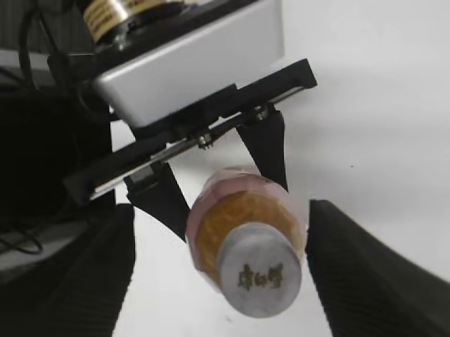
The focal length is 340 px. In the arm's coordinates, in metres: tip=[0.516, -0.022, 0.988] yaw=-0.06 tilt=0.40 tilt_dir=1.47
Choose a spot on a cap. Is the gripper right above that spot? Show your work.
Cap: pixel (258, 277)
Where the gripper would land: (220, 208)
Error right in the image ≈ 0.012 m
Error up in the image ≈ -0.016 m
Image right, in the arm's axes = (cos(yaw), sin(yaw)) = (cos(-0.06), sin(-0.06)) = (0.998, -0.060)
Image up, in the arm's axes = (-sin(yaw), cos(yaw)) = (0.060, 0.998)
Move = error right × image right + error up × image up = 0.012 × (0.998, -0.060) + (-0.016) × (0.060, 0.998) = (0.011, -0.017) m
New position = tip + move = (0.516, -0.022) + (0.011, -0.017) = (0.527, -0.039) m
Length of the move = √(0.011² + (-0.017)²) = 0.02025 m
Lined up (within 0.02 m)? 0.02025 ≥ 0.02, so no
